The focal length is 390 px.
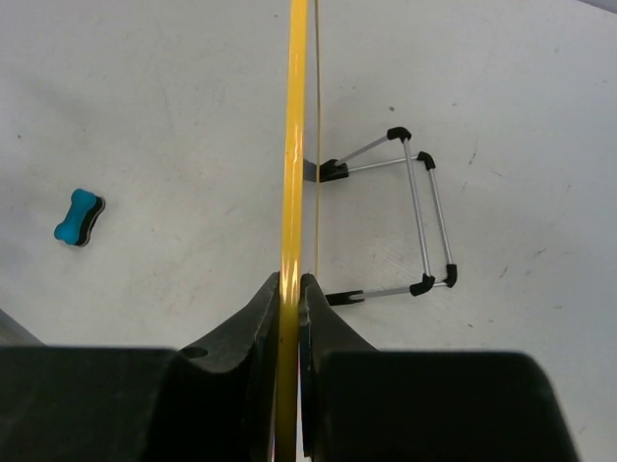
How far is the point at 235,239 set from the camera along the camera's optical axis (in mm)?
476

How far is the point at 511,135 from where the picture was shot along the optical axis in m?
0.443

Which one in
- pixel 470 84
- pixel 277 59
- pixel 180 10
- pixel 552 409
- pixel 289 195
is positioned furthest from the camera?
pixel 180 10

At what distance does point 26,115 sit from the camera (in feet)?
1.845

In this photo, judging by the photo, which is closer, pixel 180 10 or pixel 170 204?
pixel 170 204

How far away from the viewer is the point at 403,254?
1.441 ft

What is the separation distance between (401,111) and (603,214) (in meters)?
0.250

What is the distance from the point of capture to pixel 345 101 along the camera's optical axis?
1.587 feet

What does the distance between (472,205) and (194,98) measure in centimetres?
38.1

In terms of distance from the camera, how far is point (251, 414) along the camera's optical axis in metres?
0.073

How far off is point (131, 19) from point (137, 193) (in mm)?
265

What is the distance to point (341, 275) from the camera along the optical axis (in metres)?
0.447

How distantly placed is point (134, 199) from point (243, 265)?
179 mm

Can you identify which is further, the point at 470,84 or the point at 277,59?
the point at 277,59

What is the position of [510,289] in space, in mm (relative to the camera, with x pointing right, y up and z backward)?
(219, -64, -415)

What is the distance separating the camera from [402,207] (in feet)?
1.472

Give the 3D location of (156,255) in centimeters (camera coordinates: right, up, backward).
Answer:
(-19.3, -3.1, -49.0)

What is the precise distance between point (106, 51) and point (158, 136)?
16.6cm

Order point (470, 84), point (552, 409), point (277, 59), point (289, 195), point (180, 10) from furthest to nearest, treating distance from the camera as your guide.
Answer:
point (180, 10) → point (277, 59) → point (470, 84) → point (289, 195) → point (552, 409)

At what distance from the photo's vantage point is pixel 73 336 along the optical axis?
489 mm

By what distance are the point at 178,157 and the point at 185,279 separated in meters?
0.161

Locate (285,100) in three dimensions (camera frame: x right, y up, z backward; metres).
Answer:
(-0.029, 0.168, -0.500)

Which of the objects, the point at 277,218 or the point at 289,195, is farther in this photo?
the point at 277,218
